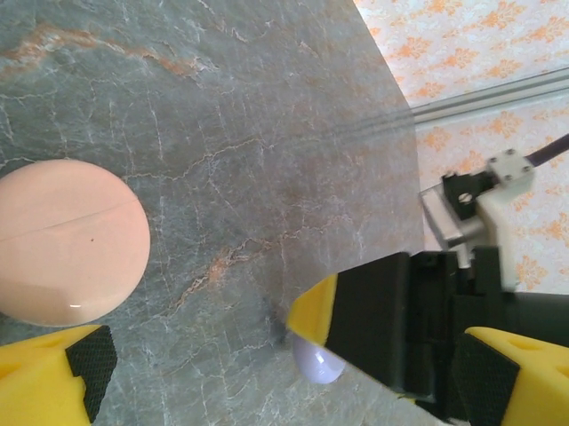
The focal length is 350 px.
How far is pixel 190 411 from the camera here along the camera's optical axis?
0.15 m

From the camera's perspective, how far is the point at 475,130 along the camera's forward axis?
2.297 feet

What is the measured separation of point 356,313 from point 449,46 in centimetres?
57.3

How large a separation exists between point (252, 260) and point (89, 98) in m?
0.11

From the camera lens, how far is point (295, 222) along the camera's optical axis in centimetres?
24.6

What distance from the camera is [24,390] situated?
0.206ft

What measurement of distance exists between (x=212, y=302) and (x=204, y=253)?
0.02 m

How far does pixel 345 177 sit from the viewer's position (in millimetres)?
338

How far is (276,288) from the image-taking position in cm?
21.7

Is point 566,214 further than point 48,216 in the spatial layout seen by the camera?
Yes

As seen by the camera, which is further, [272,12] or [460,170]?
[460,170]

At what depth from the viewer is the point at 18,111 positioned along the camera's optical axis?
107 millimetres

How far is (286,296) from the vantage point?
0.23m

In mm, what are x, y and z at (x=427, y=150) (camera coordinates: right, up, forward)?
(314, 136, 745)

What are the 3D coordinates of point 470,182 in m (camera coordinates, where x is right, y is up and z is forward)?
(0.102, 0.017, 0.187)

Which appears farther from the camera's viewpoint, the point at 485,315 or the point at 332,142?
the point at 332,142

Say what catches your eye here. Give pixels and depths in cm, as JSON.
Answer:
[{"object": "pink case", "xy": [67, 241], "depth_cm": 9.5}]
